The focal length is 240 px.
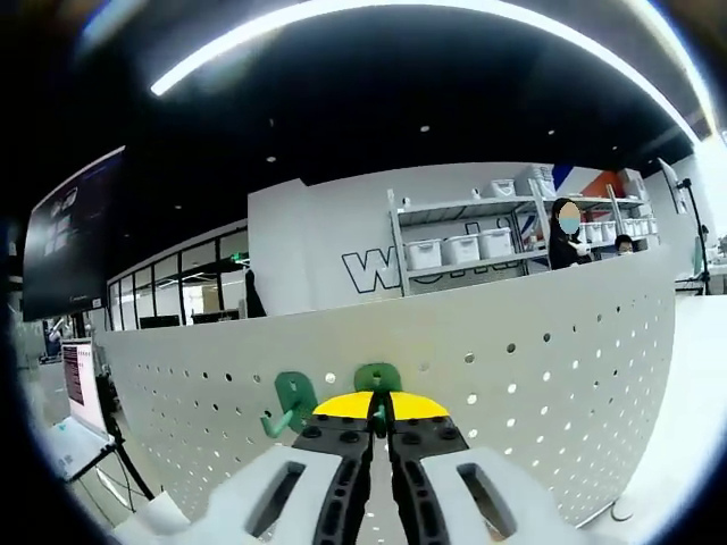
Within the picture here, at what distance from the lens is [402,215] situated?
6.973ft

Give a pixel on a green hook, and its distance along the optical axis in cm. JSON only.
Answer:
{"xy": [376, 378], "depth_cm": 12.1}

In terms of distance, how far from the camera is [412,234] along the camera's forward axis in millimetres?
2584

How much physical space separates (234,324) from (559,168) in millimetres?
4235

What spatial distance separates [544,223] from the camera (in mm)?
1951

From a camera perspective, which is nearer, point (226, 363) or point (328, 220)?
point (226, 363)

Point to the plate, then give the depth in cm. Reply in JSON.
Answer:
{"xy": [534, 375], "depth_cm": 11.4}

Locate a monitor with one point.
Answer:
(74, 379)

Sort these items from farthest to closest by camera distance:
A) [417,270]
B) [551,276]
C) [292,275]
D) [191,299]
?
[191,299] → [292,275] → [417,270] → [551,276]

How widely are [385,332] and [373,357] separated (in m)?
0.015

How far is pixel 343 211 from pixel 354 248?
0.459m

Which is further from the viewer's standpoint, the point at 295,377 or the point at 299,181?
the point at 299,181

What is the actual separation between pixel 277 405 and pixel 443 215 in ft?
7.912

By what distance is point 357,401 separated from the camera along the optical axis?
0.093m

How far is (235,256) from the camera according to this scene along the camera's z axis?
3.330 meters

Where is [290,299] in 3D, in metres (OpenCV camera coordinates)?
(-0.961, 0.222, 2.510)

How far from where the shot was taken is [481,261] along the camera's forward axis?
2.071 meters

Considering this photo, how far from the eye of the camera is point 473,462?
0.157 feet

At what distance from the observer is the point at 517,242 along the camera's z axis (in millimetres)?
2534

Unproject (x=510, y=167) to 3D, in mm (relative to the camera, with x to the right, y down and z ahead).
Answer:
(1807, -1523, 2668)
